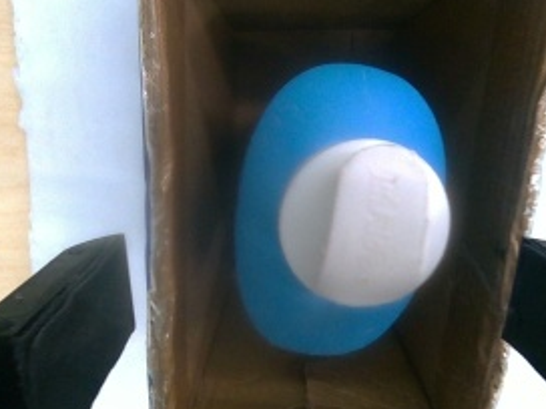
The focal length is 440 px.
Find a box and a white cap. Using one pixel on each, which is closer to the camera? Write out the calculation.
Box: pixel (253, 403), depth: about 15.9 cm
White cap: pixel (366, 209), depth: about 7.4 cm
Depths: 7.4 < 15.9
Answer: white cap
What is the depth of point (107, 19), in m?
0.260
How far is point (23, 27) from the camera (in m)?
0.264
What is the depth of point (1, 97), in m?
0.281
